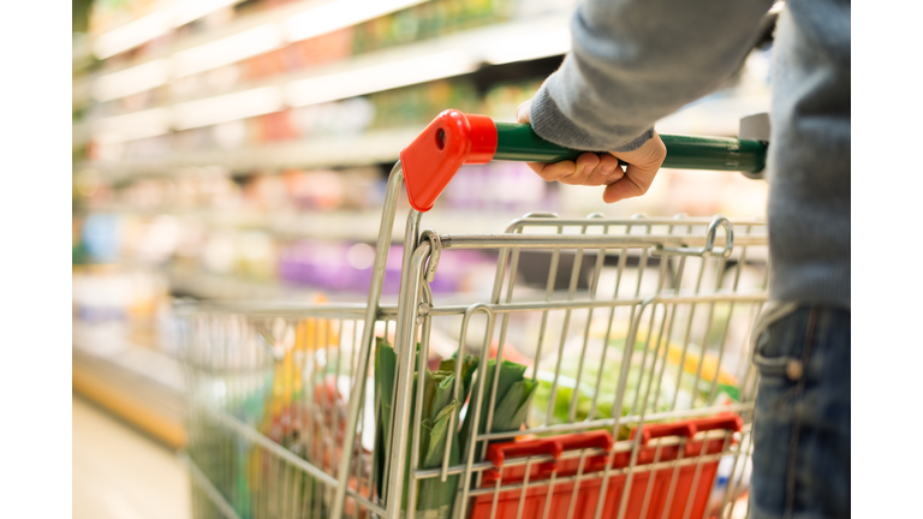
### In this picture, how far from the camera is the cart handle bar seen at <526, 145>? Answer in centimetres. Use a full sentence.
In this image, the depth of the cart handle bar seen at <526, 145> is roughly 71.8cm.

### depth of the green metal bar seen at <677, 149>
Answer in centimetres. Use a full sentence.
The green metal bar seen at <677, 149> appears at a camera distance of 81.4cm.

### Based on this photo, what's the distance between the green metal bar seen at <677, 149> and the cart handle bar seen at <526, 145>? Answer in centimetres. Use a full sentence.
In the real scene, the green metal bar seen at <677, 149> and the cart handle bar seen at <526, 145> are separated by 18.4cm, point to point.

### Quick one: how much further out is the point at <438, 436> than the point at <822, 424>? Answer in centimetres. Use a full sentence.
The additional distance from the camera to the point at <438, 436>, beyond the point at <822, 424>, is 23.8cm.

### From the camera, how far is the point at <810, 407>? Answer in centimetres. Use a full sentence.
The distance from the camera to the point at <810, 407> is 57.4cm.

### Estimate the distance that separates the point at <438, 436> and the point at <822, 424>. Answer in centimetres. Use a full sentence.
The distance from the point at <438, 436> to the point at <822, 424> is 36.8cm.

